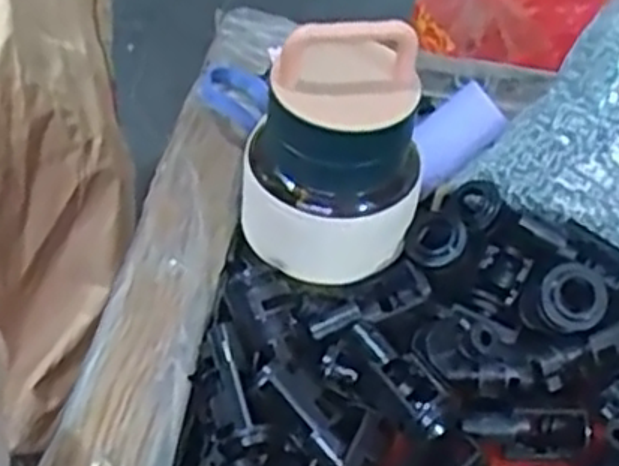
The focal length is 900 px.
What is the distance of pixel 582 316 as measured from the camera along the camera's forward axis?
1.180 ft

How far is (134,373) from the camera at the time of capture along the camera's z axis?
0.370 metres

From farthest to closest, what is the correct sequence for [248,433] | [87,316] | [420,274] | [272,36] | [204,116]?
1. [87,316]
2. [272,36]
3. [204,116]
4. [420,274]
5. [248,433]

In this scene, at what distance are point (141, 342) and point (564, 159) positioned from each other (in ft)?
0.666

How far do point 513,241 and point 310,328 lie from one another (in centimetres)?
10.0

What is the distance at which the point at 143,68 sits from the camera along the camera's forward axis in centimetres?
184.6

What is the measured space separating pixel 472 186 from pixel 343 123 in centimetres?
10.3

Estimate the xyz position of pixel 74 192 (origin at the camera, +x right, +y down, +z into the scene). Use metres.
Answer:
(-0.235, -0.040, 0.905)

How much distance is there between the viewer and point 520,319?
0.391m

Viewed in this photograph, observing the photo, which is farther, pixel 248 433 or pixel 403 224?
pixel 403 224

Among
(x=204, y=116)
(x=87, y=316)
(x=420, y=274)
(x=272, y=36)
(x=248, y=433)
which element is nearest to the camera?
(x=248, y=433)

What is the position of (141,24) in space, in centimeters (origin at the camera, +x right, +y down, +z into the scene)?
(-36.3, -45.0, 196.0)

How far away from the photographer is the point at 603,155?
391 millimetres

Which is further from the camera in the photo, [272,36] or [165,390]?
[272,36]

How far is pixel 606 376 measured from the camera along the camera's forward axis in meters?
0.370

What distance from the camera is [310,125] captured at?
34.6 cm

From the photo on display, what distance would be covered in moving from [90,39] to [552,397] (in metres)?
0.716

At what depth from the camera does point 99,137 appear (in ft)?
2.968

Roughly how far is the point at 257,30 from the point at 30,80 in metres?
0.357

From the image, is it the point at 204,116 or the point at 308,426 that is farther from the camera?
the point at 204,116

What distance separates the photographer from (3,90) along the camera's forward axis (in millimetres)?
794

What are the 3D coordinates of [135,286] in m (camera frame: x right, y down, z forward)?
(-0.077, 0.024, 0.400)

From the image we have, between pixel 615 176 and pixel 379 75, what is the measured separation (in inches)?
4.49
